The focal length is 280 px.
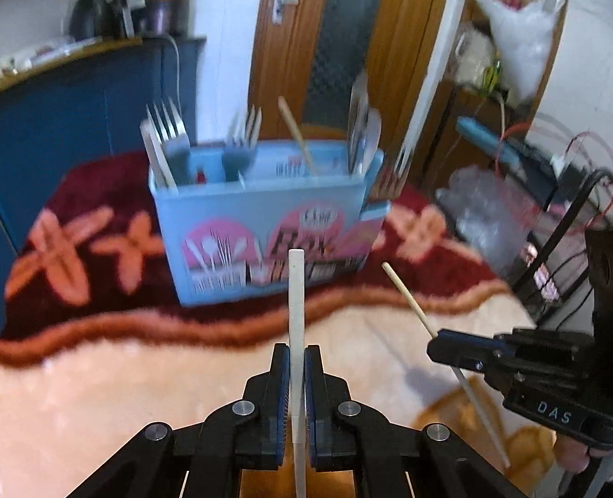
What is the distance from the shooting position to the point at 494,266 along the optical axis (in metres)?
0.43

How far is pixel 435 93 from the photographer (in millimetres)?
1122

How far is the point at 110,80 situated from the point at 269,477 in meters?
1.00

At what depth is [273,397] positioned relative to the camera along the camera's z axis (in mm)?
82

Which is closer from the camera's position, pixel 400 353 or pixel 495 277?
pixel 400 353

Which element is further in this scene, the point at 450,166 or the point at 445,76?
the point at 445,76

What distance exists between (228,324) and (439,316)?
0.20 metres

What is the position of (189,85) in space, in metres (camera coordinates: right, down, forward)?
(-0.575, -0.845, 1.176)

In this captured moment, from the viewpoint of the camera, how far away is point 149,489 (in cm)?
3.8

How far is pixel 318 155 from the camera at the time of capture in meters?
0.24

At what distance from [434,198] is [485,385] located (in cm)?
46.9

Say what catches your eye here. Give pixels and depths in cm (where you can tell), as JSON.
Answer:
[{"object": "light blue utensil box", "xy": [260, 212], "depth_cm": 18.0}, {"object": "white chopstick", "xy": [297, 295], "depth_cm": 11.9}, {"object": "wooden chopstick", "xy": [411, 300]}, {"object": "plush blanket", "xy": [122, 378], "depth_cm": 15.3}, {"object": "wooden door", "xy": [329, 32]}]

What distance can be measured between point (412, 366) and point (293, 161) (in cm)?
19.7

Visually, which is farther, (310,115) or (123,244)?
(310,115)

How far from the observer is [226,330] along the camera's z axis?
0.664 ft

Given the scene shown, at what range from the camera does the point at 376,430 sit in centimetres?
6.4

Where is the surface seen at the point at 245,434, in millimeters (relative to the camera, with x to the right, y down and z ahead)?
(-17, 51, 66)

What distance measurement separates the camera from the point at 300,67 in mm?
1165
